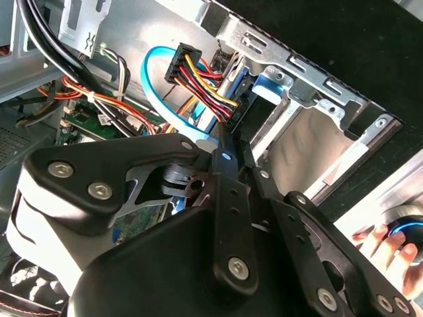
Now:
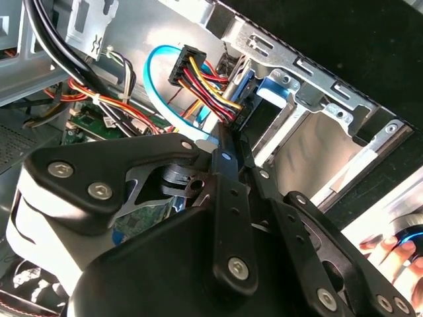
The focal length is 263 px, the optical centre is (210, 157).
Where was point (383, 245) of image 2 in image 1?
[374, 234]
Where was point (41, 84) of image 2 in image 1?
[35, 82]
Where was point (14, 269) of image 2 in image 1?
[11, 268]
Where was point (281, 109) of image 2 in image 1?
[276, 106]
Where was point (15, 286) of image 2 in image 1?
[13, 285]
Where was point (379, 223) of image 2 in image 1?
[370, 214]
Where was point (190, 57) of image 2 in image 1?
[186, 55]
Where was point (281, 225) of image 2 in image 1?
on the gripper
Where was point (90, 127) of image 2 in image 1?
[84, 125]
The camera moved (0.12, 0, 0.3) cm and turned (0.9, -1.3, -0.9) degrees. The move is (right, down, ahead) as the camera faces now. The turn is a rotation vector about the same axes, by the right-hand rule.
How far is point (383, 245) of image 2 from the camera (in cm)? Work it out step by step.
In image 1: (374, 234)
Lens distortion: small
With the camera's turn undone = (374, 234) rotated by (-0.9, 1.3, 0.9) degrees = (382, 242)
Disparity in y = 242 − 245 = -3 px, too small to triangulate
Depth ≈ 36.0 cm
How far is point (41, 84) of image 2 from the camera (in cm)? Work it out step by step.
In image 1: (35, 82)
Lens distortion: small
With the camera's turn undone = (35, 82) rotated by (-0.9, 1.3, 0.9) degrees = (45, 85)
Disparity in x = 45 − 41 = 4 px, too small to triangulate
Depth ≈ 23.4 cm
